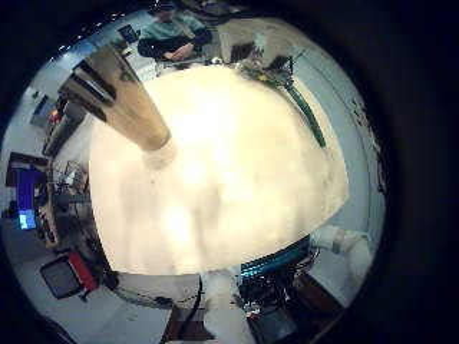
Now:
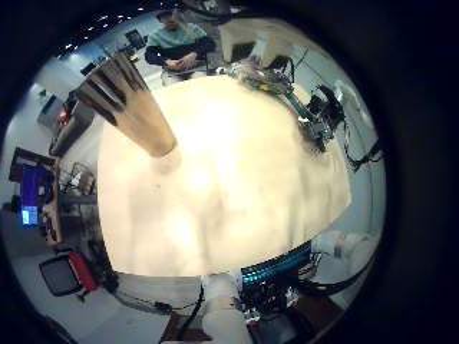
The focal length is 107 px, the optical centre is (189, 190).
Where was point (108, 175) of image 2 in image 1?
[100, 172]
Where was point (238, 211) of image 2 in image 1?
[236, 206]
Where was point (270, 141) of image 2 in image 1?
[268, 133]
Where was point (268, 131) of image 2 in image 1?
[266, 123]
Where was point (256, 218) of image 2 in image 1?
[253, 213]
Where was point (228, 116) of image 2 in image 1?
[224, 108]
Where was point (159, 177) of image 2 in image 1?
[153, 172]
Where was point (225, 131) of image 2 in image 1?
[221, 123]
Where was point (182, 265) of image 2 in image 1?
[180, 263]
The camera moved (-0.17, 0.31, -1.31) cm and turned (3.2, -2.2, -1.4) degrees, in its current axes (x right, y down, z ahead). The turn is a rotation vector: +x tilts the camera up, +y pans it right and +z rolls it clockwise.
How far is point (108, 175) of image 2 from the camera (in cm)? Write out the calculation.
Same point in image 1: (100, 172)
Lens distortion: too large to triangulate
Depth ≈ 35.9 cm
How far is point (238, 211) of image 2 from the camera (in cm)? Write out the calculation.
Same point in image 1: (236, 206)
Lens distortion: small
With the camera's turn undone = (236, 206) rotated by (-3.2, 2.2, 1.4) degrees = (241, 214)
Shift in x = 241 − 238 = 3 px, too small to triangulate
Depth ≈ 27.3 cm
